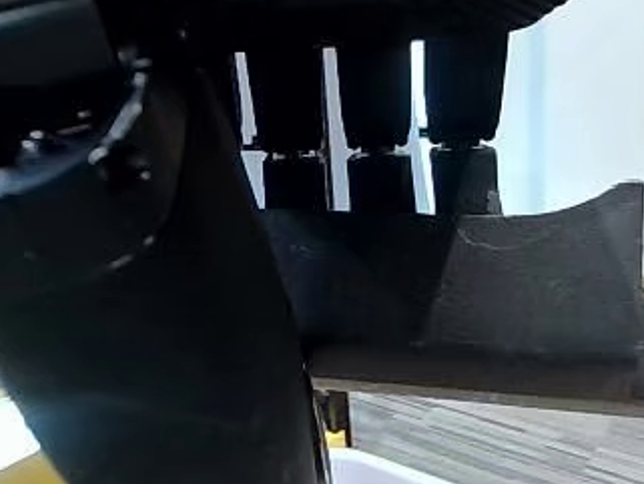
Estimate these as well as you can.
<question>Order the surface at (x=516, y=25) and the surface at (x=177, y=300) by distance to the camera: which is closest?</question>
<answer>the surface at (x=177, y=300)</answer>
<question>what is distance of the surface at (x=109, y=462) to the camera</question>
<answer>7.7 centimeters</answer>
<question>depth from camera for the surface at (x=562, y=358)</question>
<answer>11.3 centimeters</answer>
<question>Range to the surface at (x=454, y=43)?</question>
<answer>11.6 centimeters</answer>
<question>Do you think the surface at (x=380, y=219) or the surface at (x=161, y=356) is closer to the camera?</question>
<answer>the surface at (x=161, y=356)</answer>
